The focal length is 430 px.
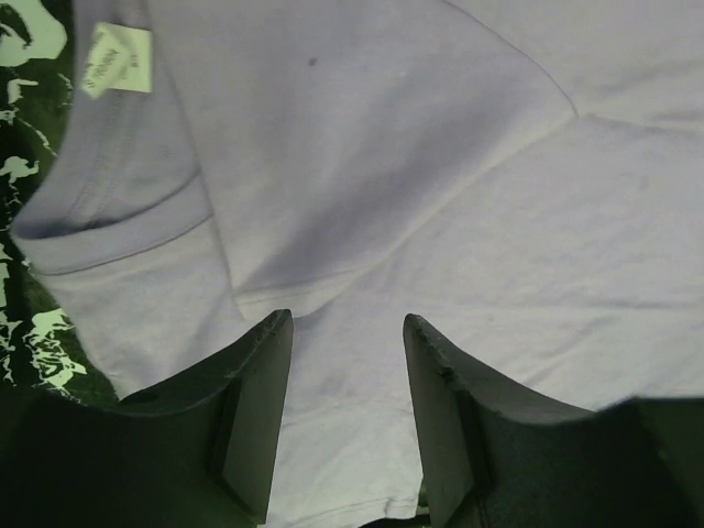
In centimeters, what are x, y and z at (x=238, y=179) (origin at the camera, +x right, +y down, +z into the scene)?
(-5.8, -4.4, 21.4)

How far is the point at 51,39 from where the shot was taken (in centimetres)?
17.4

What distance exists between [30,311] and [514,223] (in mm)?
273

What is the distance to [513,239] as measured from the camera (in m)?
0.270

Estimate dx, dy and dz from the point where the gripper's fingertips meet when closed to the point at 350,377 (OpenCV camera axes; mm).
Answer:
(0, 53, 134)

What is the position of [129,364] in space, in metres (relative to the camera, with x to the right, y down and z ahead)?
(-0.125, 0.054, 0.237)

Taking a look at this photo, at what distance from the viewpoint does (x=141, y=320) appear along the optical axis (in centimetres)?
23.0

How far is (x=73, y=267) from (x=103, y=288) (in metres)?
0.018

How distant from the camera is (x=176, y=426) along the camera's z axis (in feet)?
0.181

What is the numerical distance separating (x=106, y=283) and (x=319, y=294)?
4.41 inches

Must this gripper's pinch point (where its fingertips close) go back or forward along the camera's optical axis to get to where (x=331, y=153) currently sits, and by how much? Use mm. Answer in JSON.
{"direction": "forward", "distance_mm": 72}

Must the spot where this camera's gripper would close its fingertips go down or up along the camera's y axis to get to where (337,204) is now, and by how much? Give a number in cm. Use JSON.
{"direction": "up", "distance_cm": 5.4}

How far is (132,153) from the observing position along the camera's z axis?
198 millimetres

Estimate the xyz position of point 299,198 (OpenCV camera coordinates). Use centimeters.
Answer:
(-2.8, -3.7, 22.6)

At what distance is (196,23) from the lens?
184mm

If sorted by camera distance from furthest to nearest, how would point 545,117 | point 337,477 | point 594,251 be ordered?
point 337,477 > point 594,251 > point 545,117

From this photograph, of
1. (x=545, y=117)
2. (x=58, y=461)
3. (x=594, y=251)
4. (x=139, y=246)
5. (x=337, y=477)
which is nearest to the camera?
(x=58, y=461)

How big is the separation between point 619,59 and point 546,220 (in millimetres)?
97

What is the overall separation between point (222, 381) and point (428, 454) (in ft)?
0.183

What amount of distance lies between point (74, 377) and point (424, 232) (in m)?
0.214

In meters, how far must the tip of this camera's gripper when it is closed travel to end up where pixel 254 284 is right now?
0.105

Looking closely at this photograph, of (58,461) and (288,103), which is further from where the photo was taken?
(288,103)

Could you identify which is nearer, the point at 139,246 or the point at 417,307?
the point at 139,246

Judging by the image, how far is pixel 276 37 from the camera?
0.636ft

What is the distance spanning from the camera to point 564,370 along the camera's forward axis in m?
0.331

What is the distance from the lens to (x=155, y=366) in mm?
243

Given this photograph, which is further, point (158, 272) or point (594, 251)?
point (594, 251)
